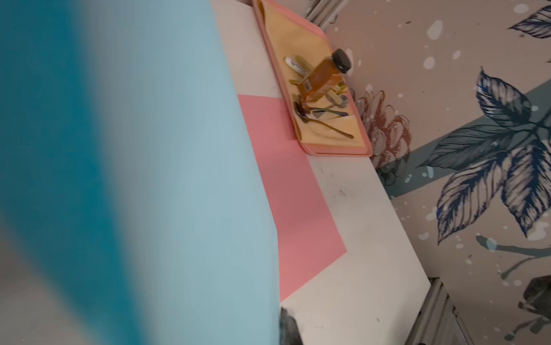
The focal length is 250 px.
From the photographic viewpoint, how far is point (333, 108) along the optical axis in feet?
2.009

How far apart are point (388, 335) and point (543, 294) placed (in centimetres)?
32.7

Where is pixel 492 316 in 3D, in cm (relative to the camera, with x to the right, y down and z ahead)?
(51.2, 32.0, 57.2)

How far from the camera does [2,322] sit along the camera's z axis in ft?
0.558

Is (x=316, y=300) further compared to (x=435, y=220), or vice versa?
(x=435, y=220)

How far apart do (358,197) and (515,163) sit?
31.8cm

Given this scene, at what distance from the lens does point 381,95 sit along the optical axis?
26.04 inches

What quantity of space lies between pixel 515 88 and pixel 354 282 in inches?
18.58

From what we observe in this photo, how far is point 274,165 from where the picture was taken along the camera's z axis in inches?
16.06

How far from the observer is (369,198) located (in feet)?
1.856

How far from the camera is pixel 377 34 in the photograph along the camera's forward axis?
2.113 feet

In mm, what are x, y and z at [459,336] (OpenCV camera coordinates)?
(431, 360, 566)

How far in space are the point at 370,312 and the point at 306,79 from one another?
430 mm

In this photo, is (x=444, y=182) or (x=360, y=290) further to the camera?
(x=444, y=182)

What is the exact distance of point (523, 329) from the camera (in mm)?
535

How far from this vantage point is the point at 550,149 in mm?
469

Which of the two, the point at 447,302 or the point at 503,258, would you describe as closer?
the point at 503,258

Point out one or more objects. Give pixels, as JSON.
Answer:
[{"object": "paper", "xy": [192, 199]}]
